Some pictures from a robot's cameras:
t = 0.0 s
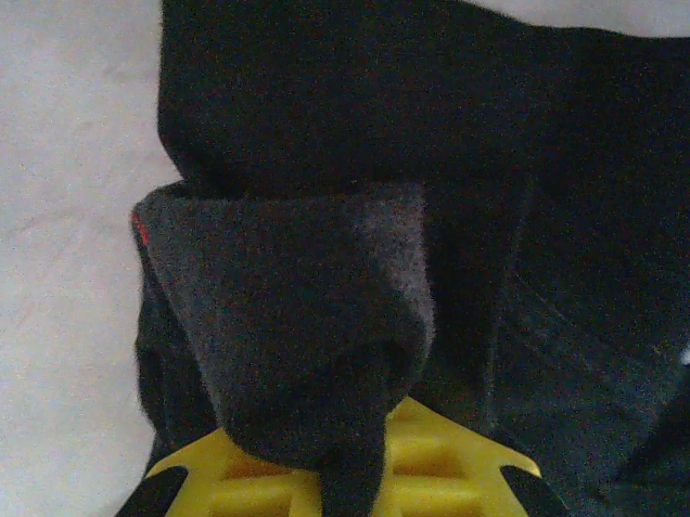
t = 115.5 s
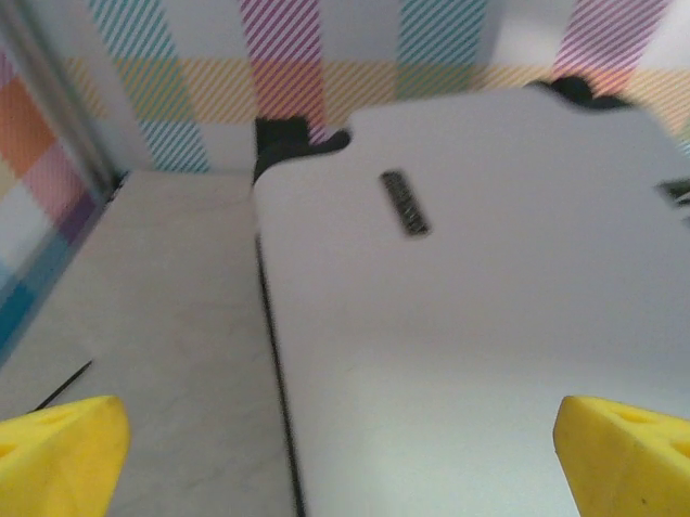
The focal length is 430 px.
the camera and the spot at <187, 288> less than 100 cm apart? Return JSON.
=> {"estimate": true}
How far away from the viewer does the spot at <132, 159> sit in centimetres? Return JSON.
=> {"estimate_cm": 62.8}
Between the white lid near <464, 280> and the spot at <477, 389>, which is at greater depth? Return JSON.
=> {"estimate": "white lid near <464, 280>"}
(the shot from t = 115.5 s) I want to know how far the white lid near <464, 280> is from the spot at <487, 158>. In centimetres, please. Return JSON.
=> {"estimate_cm": 10.3}
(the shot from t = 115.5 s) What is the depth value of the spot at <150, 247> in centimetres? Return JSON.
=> {"estimate_cm": 53.1}
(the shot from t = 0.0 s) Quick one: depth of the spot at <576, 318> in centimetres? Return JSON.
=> {"estimate_cm": 10.7}
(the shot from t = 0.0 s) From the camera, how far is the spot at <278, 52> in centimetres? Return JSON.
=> {"estimate_cm": 8.1}
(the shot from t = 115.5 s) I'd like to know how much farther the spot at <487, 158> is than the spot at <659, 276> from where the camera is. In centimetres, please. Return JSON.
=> {"estimate_cm": 6.5}
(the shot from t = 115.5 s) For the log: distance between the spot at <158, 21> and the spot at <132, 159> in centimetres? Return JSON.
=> {"estimate_cm": 22.1}
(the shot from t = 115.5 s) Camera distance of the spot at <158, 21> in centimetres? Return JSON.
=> {"estimate_cm": 47.8}
